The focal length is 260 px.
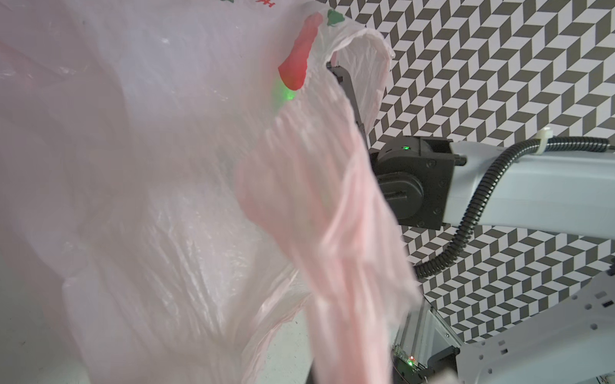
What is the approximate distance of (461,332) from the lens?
0.623 meters

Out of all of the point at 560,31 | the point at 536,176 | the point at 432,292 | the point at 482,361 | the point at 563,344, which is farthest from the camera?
the point at 432,292

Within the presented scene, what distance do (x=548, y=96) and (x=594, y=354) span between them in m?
0.391

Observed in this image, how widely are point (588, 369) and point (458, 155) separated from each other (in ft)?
0.852

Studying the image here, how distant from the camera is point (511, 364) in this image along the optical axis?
0.270 metres

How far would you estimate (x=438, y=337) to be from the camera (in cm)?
57.0

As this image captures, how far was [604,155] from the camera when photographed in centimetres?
17.6

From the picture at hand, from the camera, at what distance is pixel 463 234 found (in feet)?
0.559

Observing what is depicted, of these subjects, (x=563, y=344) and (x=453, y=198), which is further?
(x=563, y=344)

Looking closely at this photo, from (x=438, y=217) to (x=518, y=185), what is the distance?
0.056 meters

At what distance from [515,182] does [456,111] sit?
387mm

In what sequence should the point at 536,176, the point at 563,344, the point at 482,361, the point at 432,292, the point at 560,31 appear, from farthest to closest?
the point at 432,292, the point at 560,31, the point at 482,361, the point at 563,344, the point at 536,176

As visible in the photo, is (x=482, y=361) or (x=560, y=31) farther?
(x=560, y=31)

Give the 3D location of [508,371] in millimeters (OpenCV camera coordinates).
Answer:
(228, 190, 271)

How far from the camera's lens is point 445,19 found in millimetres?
479

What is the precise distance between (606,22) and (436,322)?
1.963 ft

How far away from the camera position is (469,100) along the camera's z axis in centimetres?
49.3

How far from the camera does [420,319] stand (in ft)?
1.871

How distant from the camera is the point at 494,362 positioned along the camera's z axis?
0.287 metres

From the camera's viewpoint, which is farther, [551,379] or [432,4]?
[432,4]

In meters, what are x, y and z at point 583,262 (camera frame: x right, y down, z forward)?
(0.540, 0.128, 0.474)

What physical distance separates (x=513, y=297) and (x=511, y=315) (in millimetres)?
47

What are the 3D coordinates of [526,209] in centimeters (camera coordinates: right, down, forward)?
(16.1, 1.2, 18.3)
